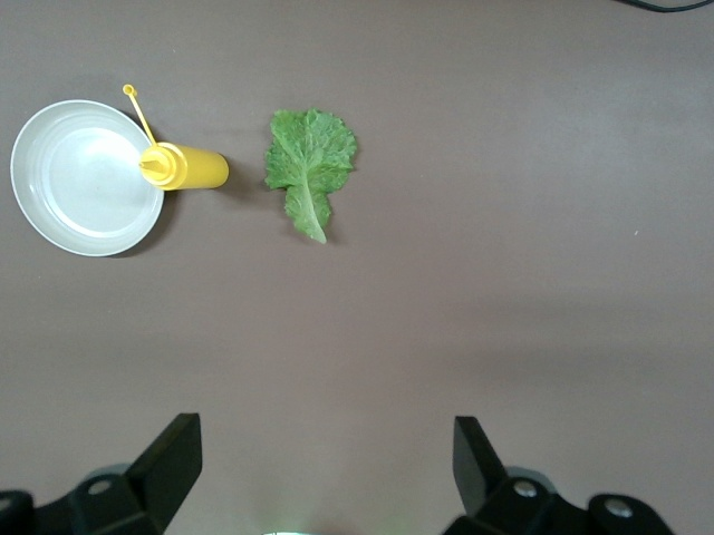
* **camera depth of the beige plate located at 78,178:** 57.1 cm.
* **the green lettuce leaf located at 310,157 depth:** 54.7 cm.
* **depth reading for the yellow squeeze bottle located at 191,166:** 45.2 cm.
